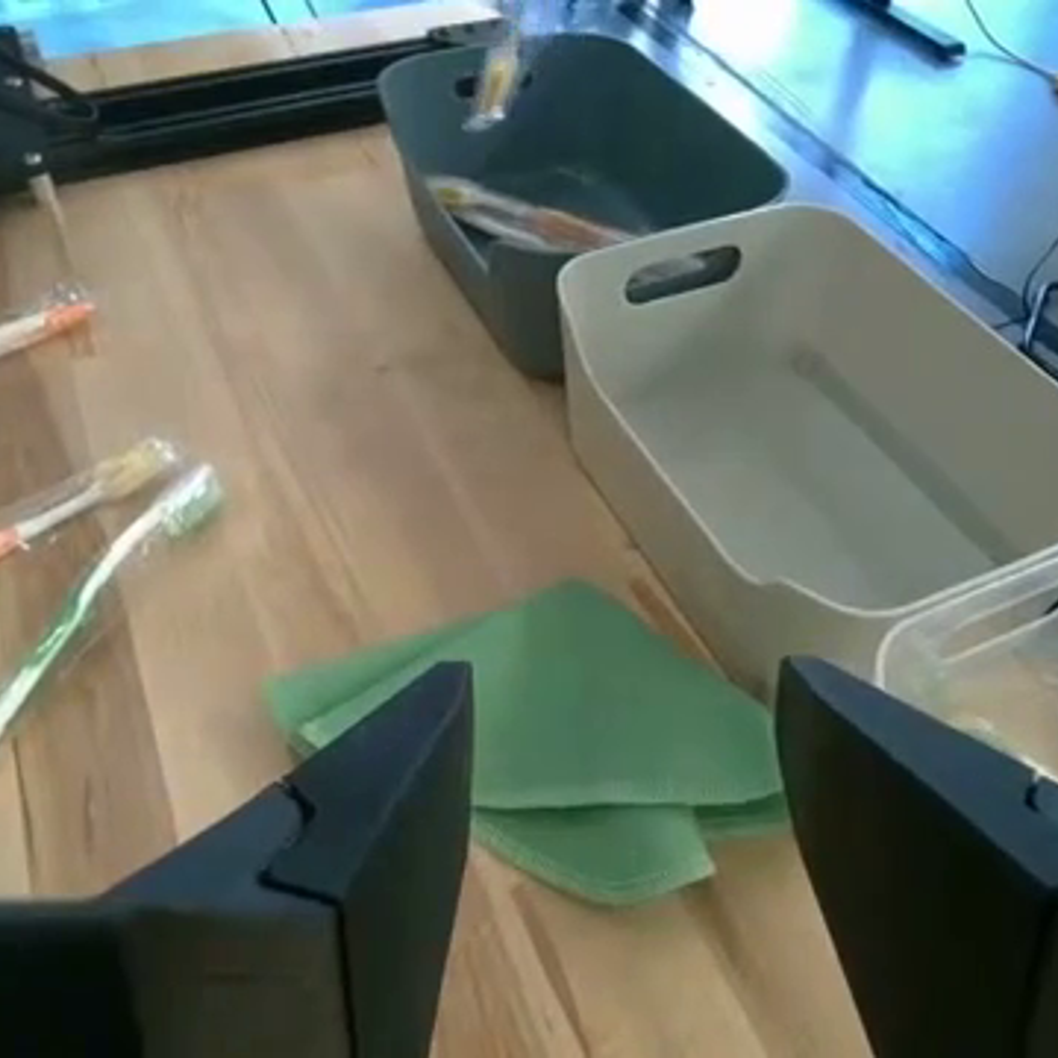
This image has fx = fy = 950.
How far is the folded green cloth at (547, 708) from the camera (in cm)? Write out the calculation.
True size ~ 9.9 cm
Edge pixels: (479, 844), (605, 595)
Size in pixels = sqrt((605 - 479)**2 + (844 - 595)**2) = 279 px
Distance = focal length * true size / size in pixels = 950 * 9.9 / 279 = 33.7 cm
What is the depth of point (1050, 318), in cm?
190.9
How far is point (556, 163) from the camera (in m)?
0.56
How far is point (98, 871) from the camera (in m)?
0.29
